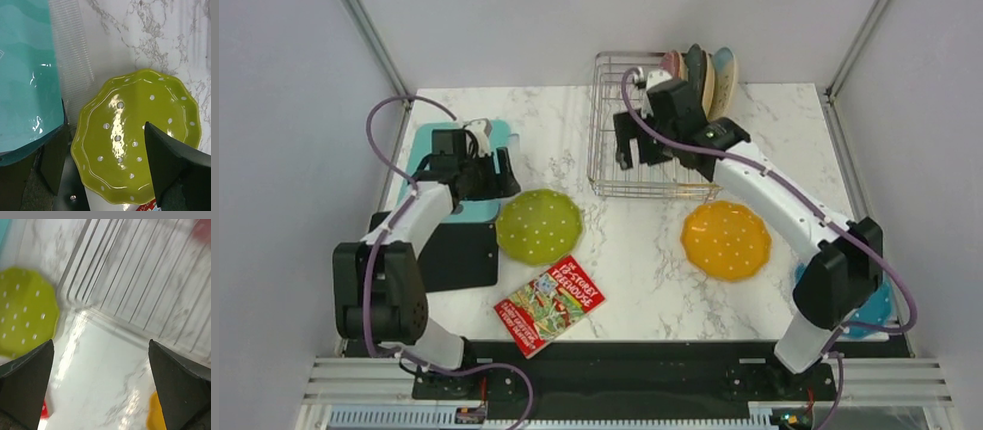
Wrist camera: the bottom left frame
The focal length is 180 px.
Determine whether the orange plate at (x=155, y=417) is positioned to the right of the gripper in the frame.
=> yes
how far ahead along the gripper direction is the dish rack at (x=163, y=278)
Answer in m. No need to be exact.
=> Looks like 0.20 m.
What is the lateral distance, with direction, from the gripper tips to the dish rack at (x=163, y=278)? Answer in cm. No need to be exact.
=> Close to 12 cm right.
